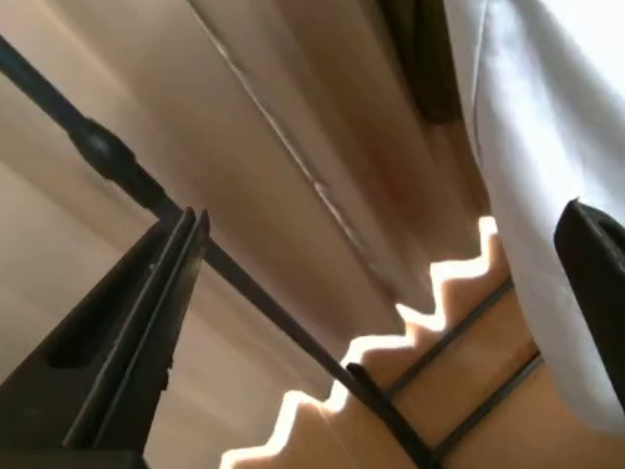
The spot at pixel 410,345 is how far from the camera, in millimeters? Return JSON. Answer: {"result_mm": 1140}
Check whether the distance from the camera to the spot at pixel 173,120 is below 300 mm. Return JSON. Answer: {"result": false}
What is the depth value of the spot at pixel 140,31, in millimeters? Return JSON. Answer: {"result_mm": 608}
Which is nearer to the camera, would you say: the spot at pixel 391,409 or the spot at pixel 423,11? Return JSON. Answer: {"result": "spot at pixel 423,11"}
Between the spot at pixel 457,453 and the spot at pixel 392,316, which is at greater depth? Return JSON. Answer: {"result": "spot at pixel 392,316"}
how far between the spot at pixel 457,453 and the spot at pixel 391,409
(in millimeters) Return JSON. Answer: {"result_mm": 167}
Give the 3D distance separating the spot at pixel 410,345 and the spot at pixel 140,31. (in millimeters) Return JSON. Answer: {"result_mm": 865}
